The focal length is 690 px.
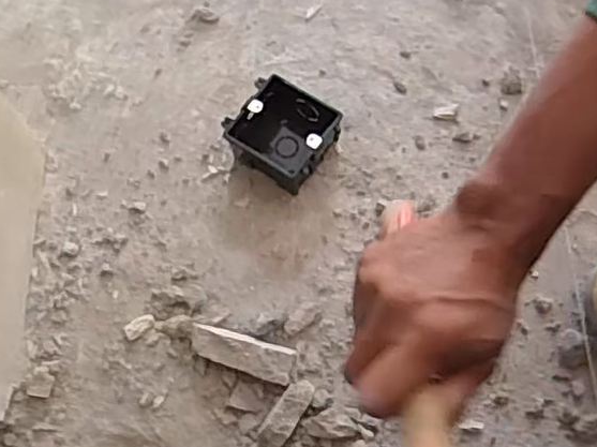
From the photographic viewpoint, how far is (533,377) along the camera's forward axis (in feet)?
1.849

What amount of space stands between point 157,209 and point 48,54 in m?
0.214

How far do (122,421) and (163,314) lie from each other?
0.093m

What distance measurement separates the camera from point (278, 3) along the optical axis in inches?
28.02

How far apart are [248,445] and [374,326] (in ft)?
0.766

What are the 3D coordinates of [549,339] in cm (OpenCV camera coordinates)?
(20.8, 9.6, 57.1)

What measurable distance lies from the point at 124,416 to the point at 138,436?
20 mm

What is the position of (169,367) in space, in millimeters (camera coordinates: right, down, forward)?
(-108, 120, 578)

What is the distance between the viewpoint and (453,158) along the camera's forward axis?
64.1 centimetres

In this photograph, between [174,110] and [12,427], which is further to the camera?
[174,110]

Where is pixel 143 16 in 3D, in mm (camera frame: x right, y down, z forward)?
(-158, -211, 715)

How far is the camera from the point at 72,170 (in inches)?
25.49

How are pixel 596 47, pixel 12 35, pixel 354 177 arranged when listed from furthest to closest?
pixel 12 35 > pixel 354 177 > pixel 596 47

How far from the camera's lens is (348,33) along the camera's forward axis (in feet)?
2.278

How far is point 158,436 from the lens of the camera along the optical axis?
562 millimetres

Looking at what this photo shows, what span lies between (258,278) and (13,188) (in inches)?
8.48

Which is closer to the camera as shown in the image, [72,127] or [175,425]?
[175,425]

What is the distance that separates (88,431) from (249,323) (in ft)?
0.516

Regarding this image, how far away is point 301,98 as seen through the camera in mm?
623

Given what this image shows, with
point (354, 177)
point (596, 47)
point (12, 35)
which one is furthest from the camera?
point (12, 35)

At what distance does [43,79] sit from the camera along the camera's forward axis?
2.258 ft

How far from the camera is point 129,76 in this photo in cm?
68.5

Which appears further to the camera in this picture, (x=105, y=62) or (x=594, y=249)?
(x=105, y=62)
